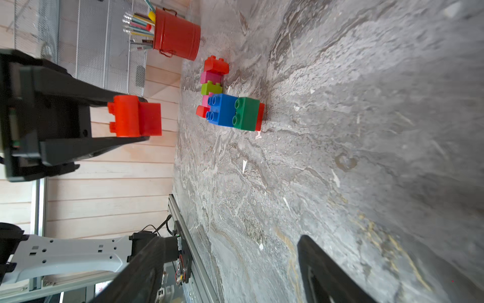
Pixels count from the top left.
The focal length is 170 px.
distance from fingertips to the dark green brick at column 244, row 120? 118 millimeters.
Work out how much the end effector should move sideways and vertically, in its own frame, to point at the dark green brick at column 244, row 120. Right by 11 millimeters, up by 32 millimeters.
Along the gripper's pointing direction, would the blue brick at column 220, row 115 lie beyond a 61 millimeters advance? Yes.
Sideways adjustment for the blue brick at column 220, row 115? Left by 14 millimeters.
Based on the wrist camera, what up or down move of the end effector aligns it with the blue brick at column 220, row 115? Up by 36 millimeters.
